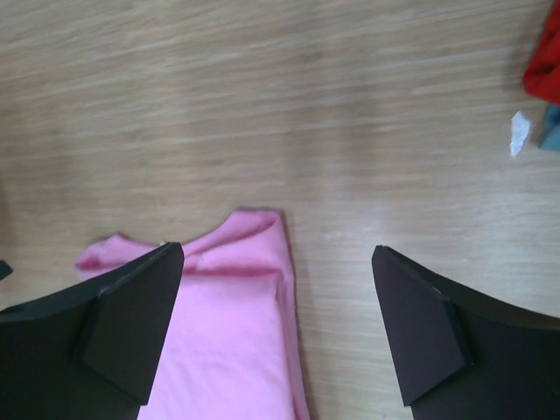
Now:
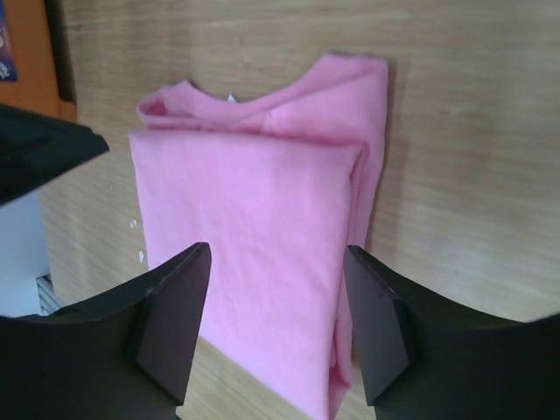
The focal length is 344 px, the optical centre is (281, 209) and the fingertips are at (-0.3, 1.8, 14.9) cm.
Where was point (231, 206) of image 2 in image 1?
[186, 333]
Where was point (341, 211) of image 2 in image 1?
[276, 322]
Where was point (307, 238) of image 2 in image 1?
[255, 346]
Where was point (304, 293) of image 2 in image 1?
[264, 388]
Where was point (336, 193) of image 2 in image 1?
[269, 310]
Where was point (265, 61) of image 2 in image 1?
[186, 215]
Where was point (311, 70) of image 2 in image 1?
[227, 221]
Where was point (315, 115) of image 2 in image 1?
[238, 254]
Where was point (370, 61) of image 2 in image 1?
[268, 213]
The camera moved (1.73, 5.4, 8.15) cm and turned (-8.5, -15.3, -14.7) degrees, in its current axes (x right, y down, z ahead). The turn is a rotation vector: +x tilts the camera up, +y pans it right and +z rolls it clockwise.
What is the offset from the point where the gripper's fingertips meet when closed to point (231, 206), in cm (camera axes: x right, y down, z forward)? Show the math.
Match in image 1: (186, 333)
Lens distortion: small
With the camera's turn undone = (186, 333) rotated by (8.5, 15.3, 14.7) degrees = (261, 260)
Disparity in y = 260 - 206 = 54 px
Pixels from centre = 260 - 209 = 51 px
Depth = (focal length * move down - pixels from centre * move ahead) / disparity = (344 * 5.4 - 51 * 8.15) / 54 = (1857.6 - 415.65) / 54 = 1441.95 / 54 = 26.7 cm
Right of the camera = (x - centre x) * depth / focal length = (231 - 281) * 26.7 / 344 = -3.9 cm
Down from the camera = (y - centre y) * depth / focal length = (206 - 209) * 26.7 / 344 = -0.2 cm
Offset = (right, down, depth) - fingertips = (-3.9, -0.2, 26.7) - (-0.3, 1.8, 14.9) = (-3.6, -2.0, 11.8) cm
If I closed now, would that point be between the fingertips? no
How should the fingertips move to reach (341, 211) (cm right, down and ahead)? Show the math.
Match in image 1: (276, 322)
Lens distortion: small
With the camera's turn undone = (276, 322) rotated by (8.5, 15.3, 14.7) degrees = (345, 277)
Disparity in y = 277 - 211 = 66 px
Pixels from centre = 277 - 209 = 68 px
Depth = (focal length * move down - pixels from centre * move ahead) / disparity = (344 * 5.4 - 68 * 8.15) / 66 = (1857.6 - 554.2) / 66 = 1303.4 / 66 = 19.7 cm
Right of the camera = (x - centre x) * depth / focal length = (341 - 281) * 19.7 / 344 = 3.4 cm
Down from the camera = (y - centre y) * depth / focal length = (211 - 209) * 19.7 / 344 = 0.1 cm
Offset = (right, down, depth) - fingertips = (3.4, 0.1, 19.7) - (-0.3, 1.8, 14.9) = (3.7, -1.7, 4.8) cm
If I closed now, would that point be between the fingertips? no
